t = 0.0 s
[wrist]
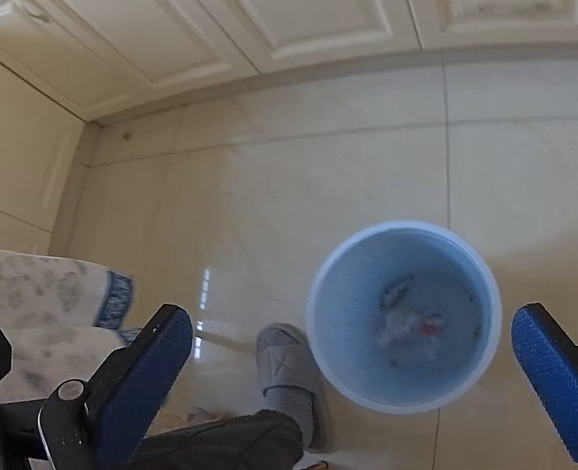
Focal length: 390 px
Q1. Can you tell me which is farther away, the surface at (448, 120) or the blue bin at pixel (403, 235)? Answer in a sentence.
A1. Looking at the surface at (448, 120) and the blue bin at pixel (403, 235), the one further back is the surface at (448, 120).

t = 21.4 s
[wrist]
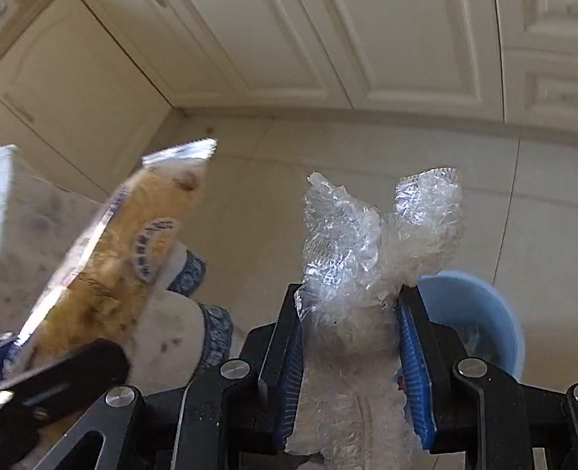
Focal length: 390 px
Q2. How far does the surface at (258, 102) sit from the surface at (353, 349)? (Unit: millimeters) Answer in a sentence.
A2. The surface at (353, 349) and the surface at (258, 102) sit about 1113 mm from each other.

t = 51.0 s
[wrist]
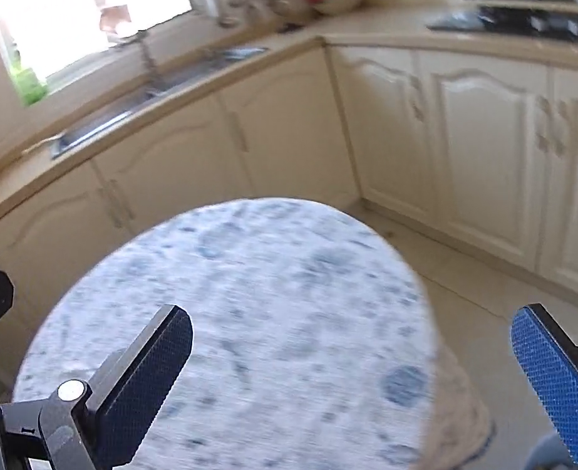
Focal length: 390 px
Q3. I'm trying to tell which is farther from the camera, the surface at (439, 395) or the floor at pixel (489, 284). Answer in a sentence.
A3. For the surface at (439, 395) versus the floor at pixel (489, 284), the deeper object is the floor at pixel (489, 284).

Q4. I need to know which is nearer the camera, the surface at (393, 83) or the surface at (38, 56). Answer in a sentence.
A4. The surface at (393, 83) and the surface at (38, 56) differ in depth, and the closer of them is the surface at (393, 83).

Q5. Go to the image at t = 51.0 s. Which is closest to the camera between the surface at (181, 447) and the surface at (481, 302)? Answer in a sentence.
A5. Between the surface at (181, 447) and the surface at (481, 302), the one closer to the camera is the surface at (181, 447).

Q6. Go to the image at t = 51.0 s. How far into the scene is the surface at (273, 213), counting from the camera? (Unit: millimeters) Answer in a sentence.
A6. The range from the camera to the surface at (273, 213) is 546 mm.

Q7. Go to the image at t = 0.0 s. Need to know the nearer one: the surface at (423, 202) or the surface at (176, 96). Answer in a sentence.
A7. Of the two, the surface at (423, 202) and the surface at (176, 96), the one nearest the camera is the surface at (423, 202).

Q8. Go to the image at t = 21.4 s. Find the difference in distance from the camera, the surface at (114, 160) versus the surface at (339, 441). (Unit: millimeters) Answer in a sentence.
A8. The difference in camera distance, the surface at (114, 160) minus the surface at (339, 441), is 1126 mm.

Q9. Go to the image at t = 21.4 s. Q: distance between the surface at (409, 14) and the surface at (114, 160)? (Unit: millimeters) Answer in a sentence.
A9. A straight line from the surface at (409, 14) to the surface at (114, 160) would be 1058 mm long.

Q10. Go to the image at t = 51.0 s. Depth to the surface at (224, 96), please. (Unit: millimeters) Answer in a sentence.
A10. The distance from the camera to the surface at (224, 96) is 1070 mm.

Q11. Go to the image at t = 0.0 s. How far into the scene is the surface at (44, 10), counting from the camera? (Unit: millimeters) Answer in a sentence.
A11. From the lens, the surface at (44, 10) is about 675 mm away.

